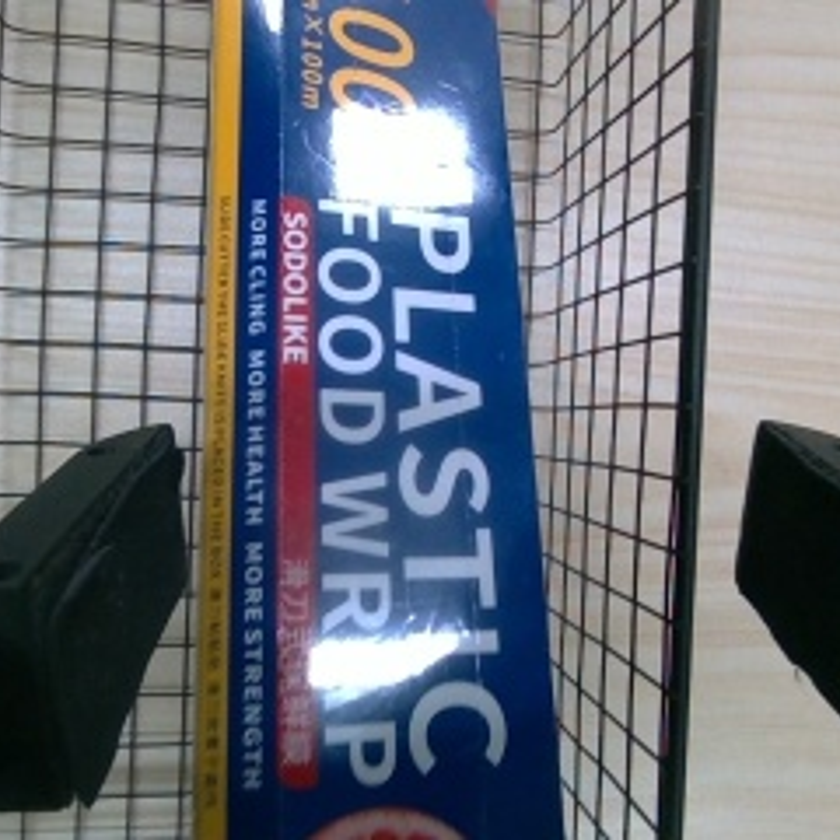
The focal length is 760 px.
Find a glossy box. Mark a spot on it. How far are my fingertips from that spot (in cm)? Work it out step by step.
Where the fingertips would meet: at (453, 470), depth ≈ 11.4 cm
Glossy box: at (379, 729), depth ≈ 9.8 cm
Forward = object depth - fingertip depth = 9.8 - 11.4 = -1.6 cm
Right of the fingertips ≈ -1.1 cm
Down from the fingertips ≈ 3.3 cm
Distance = sqrt(forward^2 + right^2 + down^2) = sqrt((-1.6)^2 + (-1.1)^2 + 3.3^2) = 3.8 cm
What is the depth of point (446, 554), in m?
0.107
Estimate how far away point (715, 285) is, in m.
0.222
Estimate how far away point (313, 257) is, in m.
0.114
